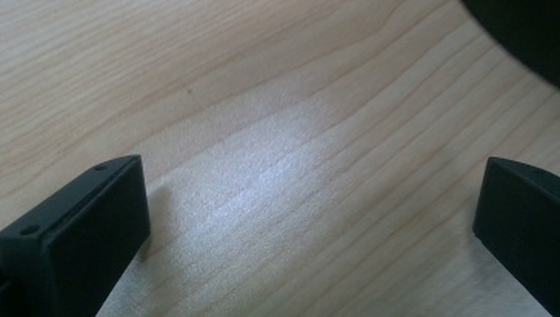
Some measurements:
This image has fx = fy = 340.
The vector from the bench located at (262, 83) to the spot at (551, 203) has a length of 88 millimeters.
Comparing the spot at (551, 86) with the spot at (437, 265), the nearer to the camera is the spot at (437, 265).
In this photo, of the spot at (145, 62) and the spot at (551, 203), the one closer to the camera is the spot at (551, 203).
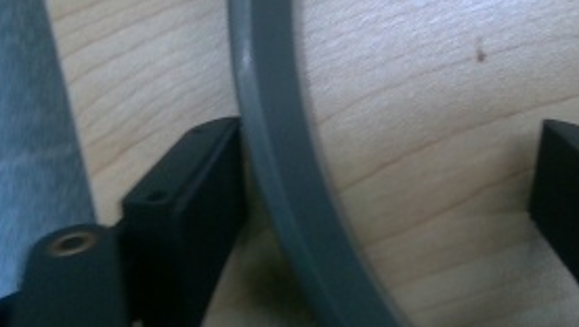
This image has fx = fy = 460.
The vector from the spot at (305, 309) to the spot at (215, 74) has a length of 59 millimeters.
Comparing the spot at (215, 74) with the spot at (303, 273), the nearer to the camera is the spot at (303, 273).
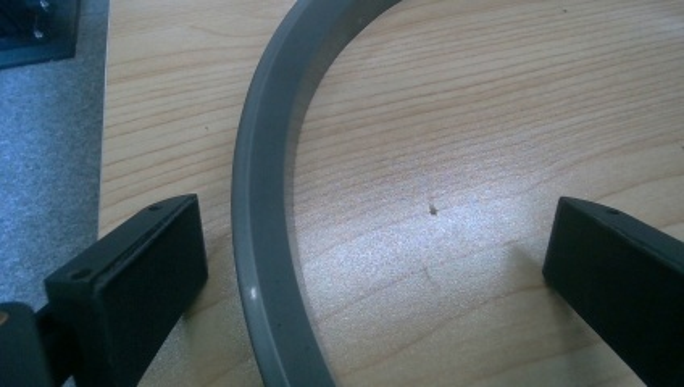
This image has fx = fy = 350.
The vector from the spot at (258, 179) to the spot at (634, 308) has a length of 81 millimeters.
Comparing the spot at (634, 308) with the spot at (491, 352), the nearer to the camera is the spot at (634, 308).
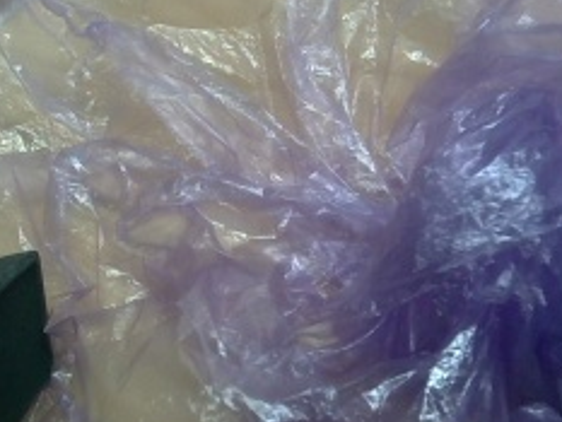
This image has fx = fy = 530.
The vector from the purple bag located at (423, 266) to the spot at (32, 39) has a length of 115 millimeters.
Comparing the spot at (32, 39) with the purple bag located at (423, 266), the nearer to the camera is the purple bag located at (423, 266).
